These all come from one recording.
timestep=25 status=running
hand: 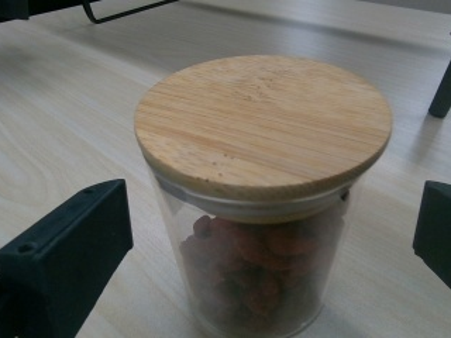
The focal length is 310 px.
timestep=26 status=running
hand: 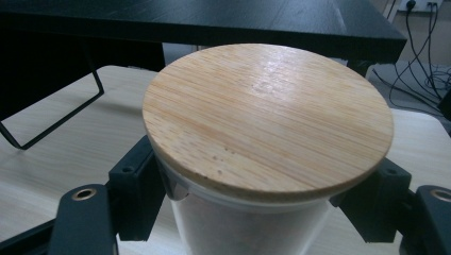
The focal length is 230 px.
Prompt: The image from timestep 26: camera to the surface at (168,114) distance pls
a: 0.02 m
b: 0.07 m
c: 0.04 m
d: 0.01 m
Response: b

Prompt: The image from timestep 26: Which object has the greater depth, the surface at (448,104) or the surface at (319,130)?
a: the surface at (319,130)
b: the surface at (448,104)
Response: b

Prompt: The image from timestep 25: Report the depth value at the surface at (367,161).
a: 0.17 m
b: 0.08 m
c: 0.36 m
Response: b

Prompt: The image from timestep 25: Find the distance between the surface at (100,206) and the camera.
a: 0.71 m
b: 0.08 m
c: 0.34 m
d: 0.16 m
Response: b

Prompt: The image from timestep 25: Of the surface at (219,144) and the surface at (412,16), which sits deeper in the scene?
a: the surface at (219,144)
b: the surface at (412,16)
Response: b

